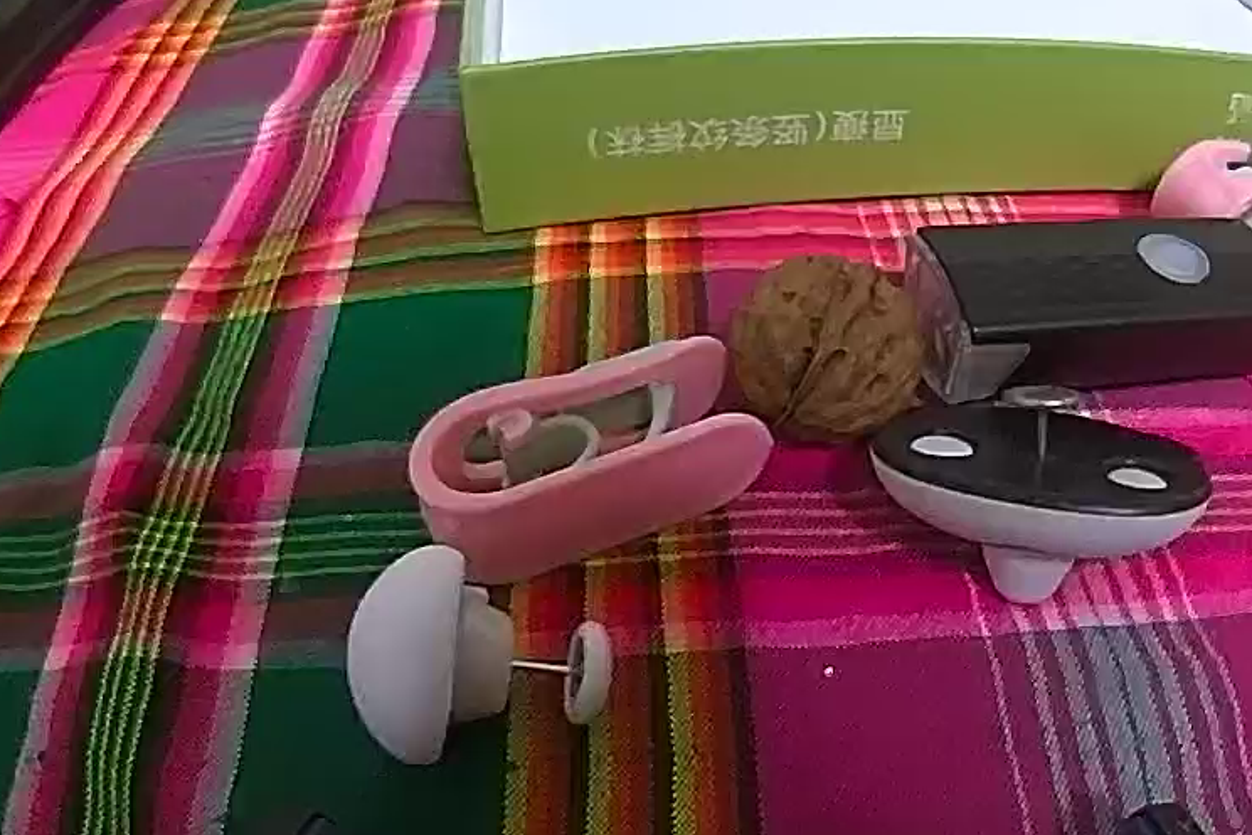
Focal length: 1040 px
If the gripper were directly over the pink clip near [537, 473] but should be over the lime shoebox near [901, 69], which way should it shift to correct the error, right or left?
right
To shift a digital zoom from framing the pink clip to framing the lime shoebox, which horizontal direction must the view pan in the image, right or left?
right
